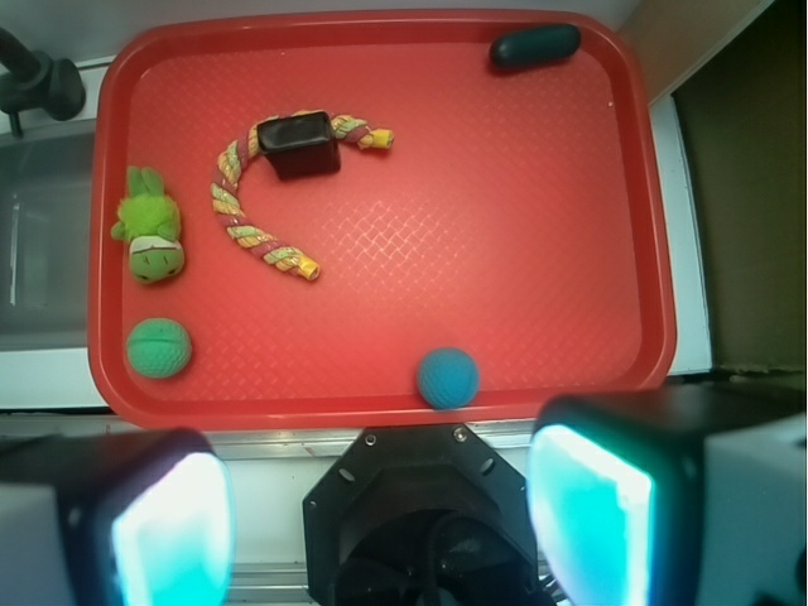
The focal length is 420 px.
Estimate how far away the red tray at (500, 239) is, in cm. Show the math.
Real span ~ 40.4 cm
Opposite edges: (92, 228), (661, 209)
Span in pixels = sqrt((661 - 92)**2 + (228 - 209)**2) = 569 px
Depth = focal length * real span / span in pixels = 420 * 40.4 / 569 = 29.8 cm
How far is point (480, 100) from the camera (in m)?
0.31
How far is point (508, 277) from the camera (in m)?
0.30
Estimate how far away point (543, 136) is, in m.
0.31
